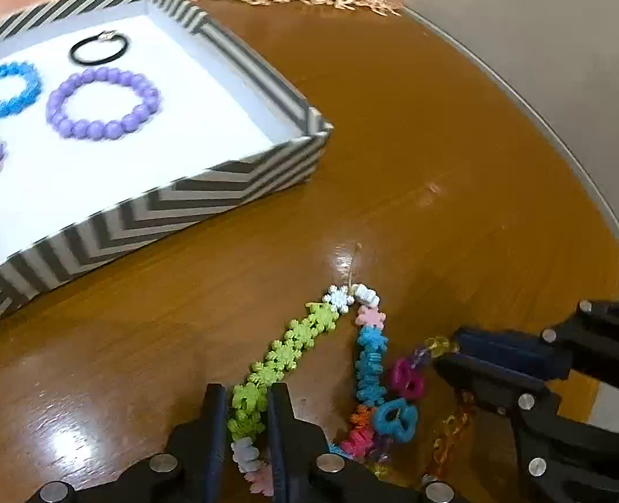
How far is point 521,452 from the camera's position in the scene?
0.098 m

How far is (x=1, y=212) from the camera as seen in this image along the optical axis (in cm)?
12.1

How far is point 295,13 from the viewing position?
11.87 inches

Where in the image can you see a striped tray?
(189, 192)

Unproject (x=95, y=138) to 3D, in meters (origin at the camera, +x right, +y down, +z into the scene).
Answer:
(-0.106, -0.063, 0.154)

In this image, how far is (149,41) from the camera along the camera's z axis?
212mm

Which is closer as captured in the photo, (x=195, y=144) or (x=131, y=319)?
(x=131, y=319)

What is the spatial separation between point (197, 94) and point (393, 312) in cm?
16.4

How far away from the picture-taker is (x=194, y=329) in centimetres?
13.0

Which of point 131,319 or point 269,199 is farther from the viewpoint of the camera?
point 269,199

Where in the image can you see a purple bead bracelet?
(103, 102)

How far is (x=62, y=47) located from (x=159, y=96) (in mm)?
114

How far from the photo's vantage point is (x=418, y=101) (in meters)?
0.273

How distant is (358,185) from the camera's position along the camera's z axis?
196 millimetres

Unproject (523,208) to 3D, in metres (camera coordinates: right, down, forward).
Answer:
(0.176, -0.041, 0.254)

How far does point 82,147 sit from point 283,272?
12.2cm

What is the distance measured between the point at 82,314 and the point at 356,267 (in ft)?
0.402

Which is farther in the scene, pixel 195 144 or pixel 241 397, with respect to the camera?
pixel 195 144

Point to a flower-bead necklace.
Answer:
[295,346]

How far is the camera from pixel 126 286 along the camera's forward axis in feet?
0.421
